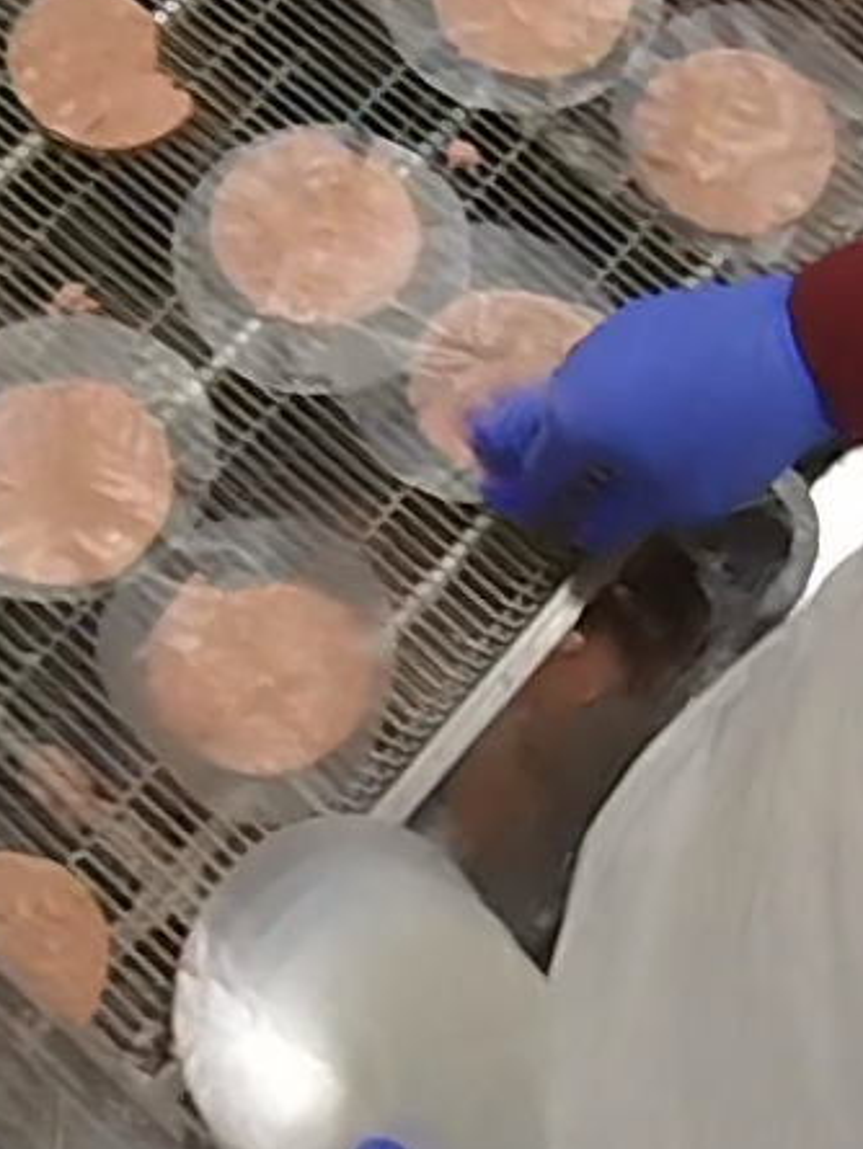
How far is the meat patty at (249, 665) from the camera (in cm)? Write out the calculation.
Edge pixels: (142, 674), (387, 674)
Real span ≈ 9.7 cm
Span in pixels = 387 − 142 = 245 px
Focal length ≈ 1460 px
Distance from the camera = focal length × real span / span in pixels = 1460 × 9.7 / 245 = 57.8 cm
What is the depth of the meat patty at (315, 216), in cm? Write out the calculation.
Edge pixels: (207, 230), (423, 231)
Real span ≈ 9.2 cm
Span in pixels = √((423 − 207)² + (231 − 230)²) = 216 px
Distance from the camera = focal length × real span / span in pixels = 1460 × 9.2 / 216 = 62.2 cm
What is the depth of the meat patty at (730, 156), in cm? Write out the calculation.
Edge pixels: (624, 140), (838, 140)
Real span ≈ 9.3 cm
Span in pixels = 838 − 624 = 214 px
Distance from the camera = focal length × real span / span in pixels = 1460 × 9.3 / 214 = 63.4 cm
